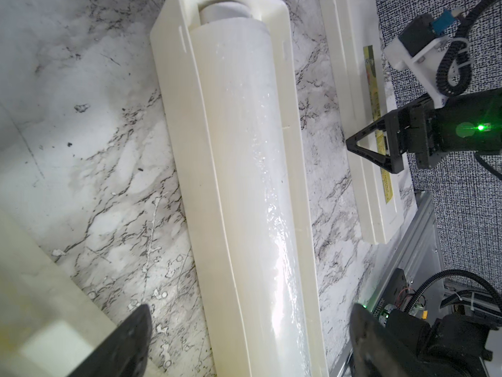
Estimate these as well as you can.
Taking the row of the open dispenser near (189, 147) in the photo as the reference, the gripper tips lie below it.
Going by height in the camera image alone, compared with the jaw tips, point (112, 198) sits higher.
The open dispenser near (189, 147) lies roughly 106 mm from the fingertips.
